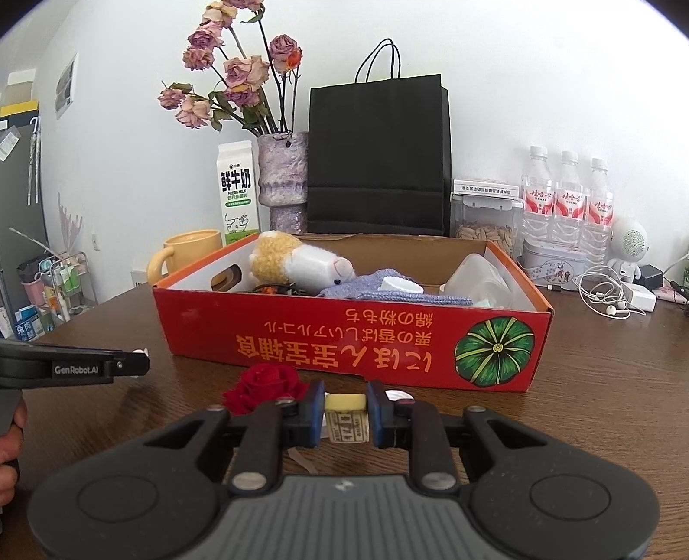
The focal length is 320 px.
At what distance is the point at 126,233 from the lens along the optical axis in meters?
1.107

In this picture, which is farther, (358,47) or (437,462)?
(358,47)

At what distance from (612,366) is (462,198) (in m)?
0.309

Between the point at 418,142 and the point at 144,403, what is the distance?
0.502 m

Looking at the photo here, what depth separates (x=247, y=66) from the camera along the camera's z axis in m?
0.456

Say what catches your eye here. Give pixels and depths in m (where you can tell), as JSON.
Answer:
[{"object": "clear plastic container", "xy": [479, 277]}, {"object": "snack jar", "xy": [486, 223], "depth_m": 0.478}, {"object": "small yellow-topped labelled block", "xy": [346, 420], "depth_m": 0.121}]

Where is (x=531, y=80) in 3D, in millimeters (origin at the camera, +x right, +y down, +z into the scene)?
(346, -385, 443)

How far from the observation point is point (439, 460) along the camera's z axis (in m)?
0.059

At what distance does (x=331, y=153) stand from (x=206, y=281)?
0.347m

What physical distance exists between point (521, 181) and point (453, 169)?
0.133m

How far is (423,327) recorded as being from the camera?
21.1 cm

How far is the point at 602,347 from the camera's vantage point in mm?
262

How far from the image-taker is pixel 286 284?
34.4cm

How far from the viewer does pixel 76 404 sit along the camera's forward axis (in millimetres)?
195

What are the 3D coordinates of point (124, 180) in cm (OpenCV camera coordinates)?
(-87.1, -41.9, 102.5)

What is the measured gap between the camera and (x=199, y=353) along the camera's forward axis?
0.267m

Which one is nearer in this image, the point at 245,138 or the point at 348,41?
the point at 348,41

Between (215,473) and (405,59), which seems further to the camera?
(405,59)
